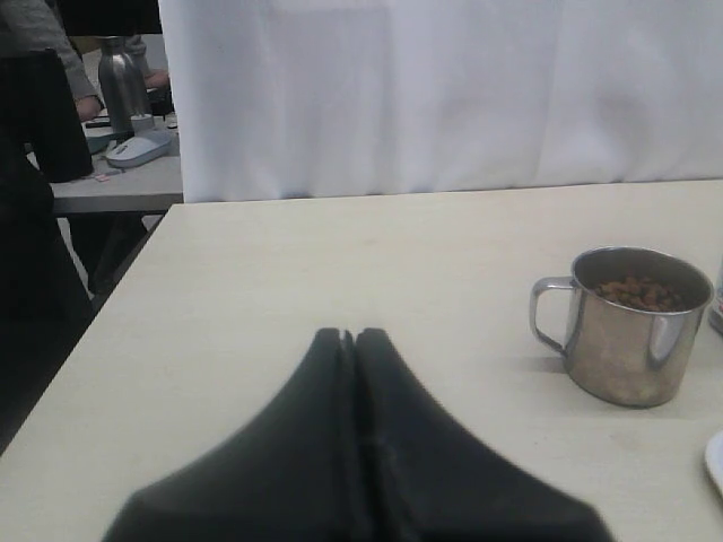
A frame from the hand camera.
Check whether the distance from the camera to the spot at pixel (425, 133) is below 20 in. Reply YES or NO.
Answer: NO.
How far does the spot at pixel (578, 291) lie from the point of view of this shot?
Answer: About 14.4 in.
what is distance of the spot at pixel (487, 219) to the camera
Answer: About 24.7 in.
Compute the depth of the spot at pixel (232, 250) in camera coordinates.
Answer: About 23.4 in.
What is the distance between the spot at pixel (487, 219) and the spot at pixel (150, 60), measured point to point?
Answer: About 30.1 in.
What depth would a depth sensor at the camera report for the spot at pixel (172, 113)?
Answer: About 43.6 in.
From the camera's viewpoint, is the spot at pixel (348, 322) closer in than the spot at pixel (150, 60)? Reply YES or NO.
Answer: YES.
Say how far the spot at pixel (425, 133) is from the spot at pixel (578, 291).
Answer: About 13.4 in.
